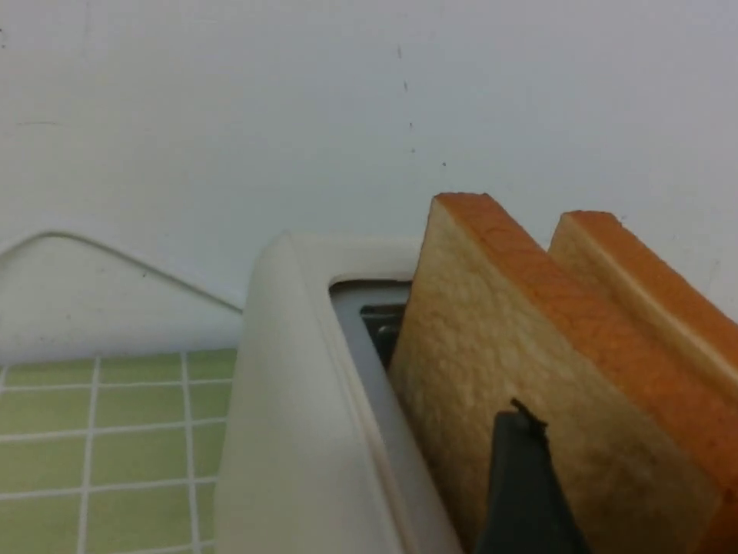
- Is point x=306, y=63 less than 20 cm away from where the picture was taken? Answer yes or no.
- No.
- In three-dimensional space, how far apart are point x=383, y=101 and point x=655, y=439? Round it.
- That's roughly 33 cm.
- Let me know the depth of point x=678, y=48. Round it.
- Maybe 45 cm.
